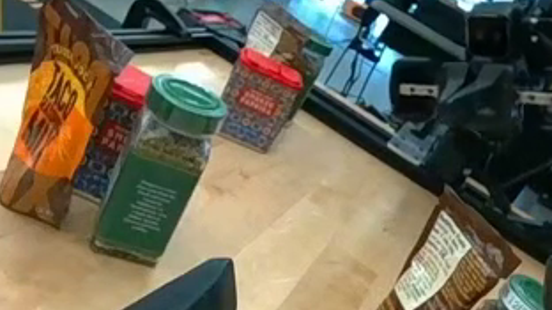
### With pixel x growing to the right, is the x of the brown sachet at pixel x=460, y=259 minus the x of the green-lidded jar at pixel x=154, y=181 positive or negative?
Positive.

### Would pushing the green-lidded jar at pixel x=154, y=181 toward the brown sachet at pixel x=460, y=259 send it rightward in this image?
Yes.

